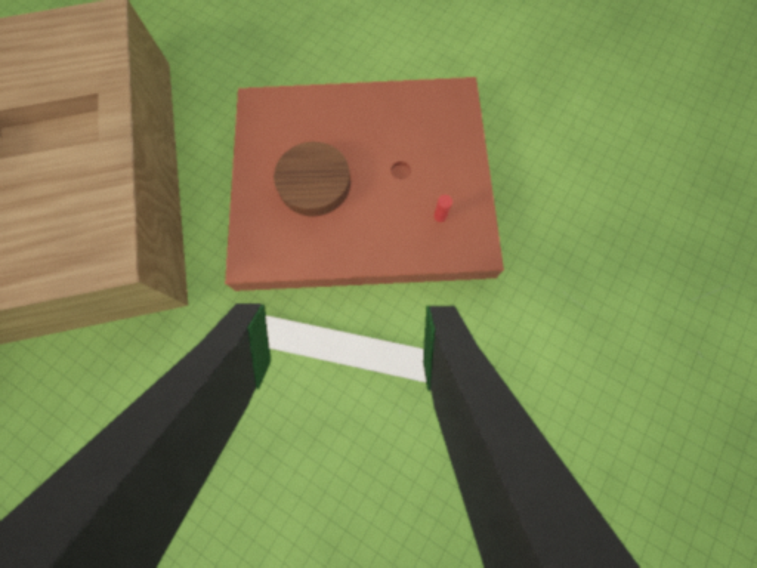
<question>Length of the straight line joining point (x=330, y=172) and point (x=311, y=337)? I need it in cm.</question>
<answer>8.2</answer>
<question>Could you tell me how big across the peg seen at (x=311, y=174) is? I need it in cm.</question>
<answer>3.8</answer>
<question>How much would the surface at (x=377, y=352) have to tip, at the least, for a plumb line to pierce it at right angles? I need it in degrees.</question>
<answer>0</answer>
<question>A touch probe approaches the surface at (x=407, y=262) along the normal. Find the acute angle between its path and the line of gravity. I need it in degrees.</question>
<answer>0</answer>
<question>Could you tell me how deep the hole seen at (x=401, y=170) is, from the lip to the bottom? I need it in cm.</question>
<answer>0.4</answer>
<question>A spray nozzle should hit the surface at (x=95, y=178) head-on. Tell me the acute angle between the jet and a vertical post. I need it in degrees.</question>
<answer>0</answer>
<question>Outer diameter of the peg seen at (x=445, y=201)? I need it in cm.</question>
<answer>0.7</answer>
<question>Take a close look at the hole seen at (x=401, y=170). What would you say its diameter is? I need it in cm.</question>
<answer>1.1</answer>
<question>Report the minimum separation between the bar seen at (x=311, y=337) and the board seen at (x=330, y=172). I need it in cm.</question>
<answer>1.4</answer>
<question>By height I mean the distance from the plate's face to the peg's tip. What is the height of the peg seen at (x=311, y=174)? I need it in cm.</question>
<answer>0.9</answer>
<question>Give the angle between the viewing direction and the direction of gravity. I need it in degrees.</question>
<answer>16</answer>
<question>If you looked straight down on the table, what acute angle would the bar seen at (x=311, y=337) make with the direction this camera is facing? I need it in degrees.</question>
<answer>75</answer>
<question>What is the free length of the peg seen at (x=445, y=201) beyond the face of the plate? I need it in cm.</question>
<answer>1.6</answer>
